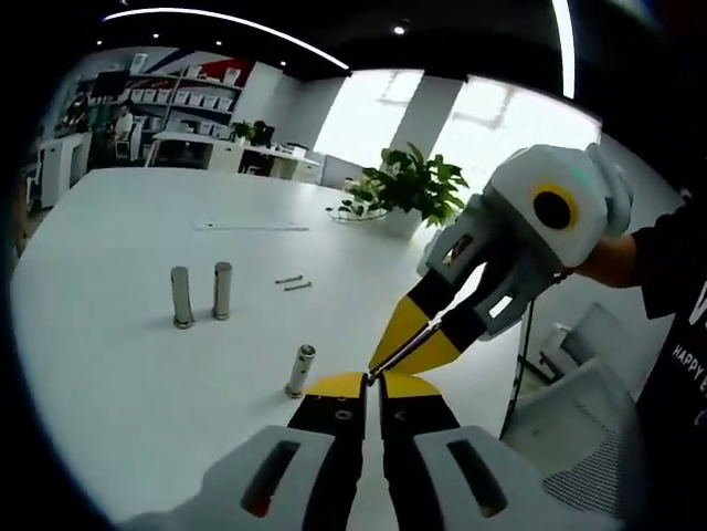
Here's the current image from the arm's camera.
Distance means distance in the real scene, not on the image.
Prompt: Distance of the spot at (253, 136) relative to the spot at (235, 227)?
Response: 322.8 cm

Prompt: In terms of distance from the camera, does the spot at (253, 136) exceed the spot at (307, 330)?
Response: yes

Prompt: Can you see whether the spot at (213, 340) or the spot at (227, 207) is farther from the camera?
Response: the spot at (227, 207)

